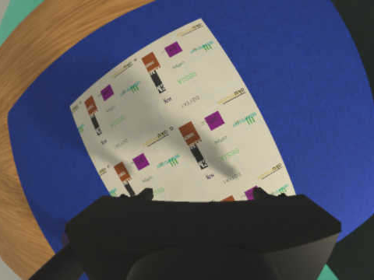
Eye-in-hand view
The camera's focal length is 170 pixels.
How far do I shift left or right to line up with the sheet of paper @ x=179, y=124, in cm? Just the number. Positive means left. +2.5
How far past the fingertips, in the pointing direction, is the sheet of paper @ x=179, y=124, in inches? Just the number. 0.9
